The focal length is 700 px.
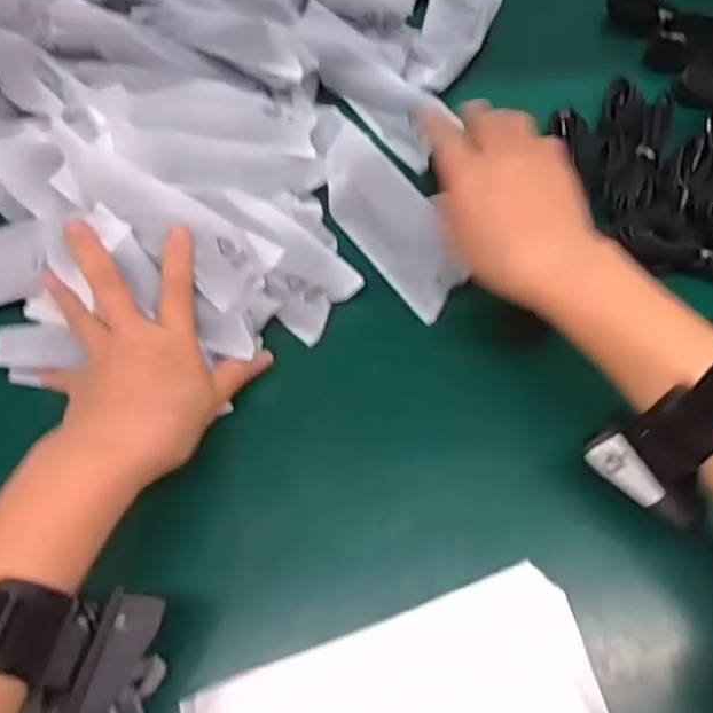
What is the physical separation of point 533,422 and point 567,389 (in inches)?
1.22

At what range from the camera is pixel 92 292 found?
454 mm

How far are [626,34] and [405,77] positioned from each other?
20.3 centimetres

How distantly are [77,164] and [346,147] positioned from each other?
174mm

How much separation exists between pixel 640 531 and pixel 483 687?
12.6cm

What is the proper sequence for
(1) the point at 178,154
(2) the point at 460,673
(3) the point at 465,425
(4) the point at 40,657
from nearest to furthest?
(4) the point at 40,657 < (2) the point at 460,673 < (3) the point at 465,425 < (1) the point at 178,154

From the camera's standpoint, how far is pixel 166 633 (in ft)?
1.352

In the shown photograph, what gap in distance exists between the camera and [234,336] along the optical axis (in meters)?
0.450

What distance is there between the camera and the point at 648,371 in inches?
12.58

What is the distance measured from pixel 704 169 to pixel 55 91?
46.3 centimetres

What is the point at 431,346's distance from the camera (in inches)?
18.13

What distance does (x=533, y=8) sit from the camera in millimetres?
1919

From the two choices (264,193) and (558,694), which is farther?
(264,193)

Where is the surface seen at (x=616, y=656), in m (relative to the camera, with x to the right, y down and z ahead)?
(0.147, 0.168, 0.383)

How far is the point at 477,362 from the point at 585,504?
11.1 centimetres

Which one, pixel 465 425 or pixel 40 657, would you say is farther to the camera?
pixel 465 425

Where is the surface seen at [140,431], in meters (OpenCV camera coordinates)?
(-0.105, 0.037, 0.386)

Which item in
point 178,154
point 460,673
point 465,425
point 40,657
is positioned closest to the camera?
point 40,657

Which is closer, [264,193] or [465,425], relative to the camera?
[465,425]

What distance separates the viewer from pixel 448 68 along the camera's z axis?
54.3 cm

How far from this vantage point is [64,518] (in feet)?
1.152

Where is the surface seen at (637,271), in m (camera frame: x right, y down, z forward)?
(0.146, -0.044, 0.339)

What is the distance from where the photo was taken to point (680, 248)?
0.438m
